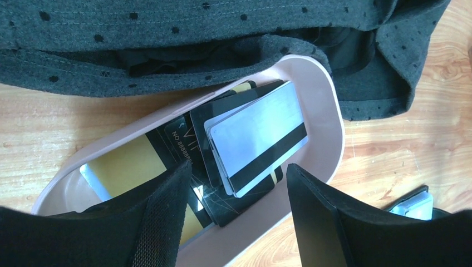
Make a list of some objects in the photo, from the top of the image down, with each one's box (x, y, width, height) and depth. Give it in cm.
dark gray dotted cloth: [0, 0, 449, 120], 23.0 cm
white plastic tray: [32, 55, 313, 212], 13.2 cm
black plastic card: [190, 80, 94, 107], 14.8 cm
black and silver object: [205, 82, 103, 115], 17.0 cm
black plastic card: [146, 113, 69, 108], 15.1 cm
black plastic card: [164, 113, 46, 73], 15.0 cm
black plastic card: [145, 128, 69, 100], 15.0 cm
black plastic card: [191, 167, 92, 60], 17.2 cm

